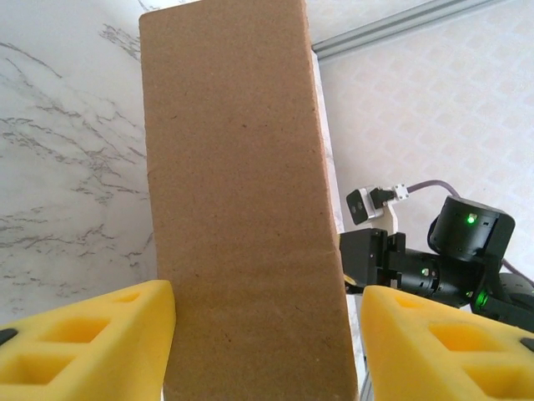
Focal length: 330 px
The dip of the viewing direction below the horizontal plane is 26 degrees.
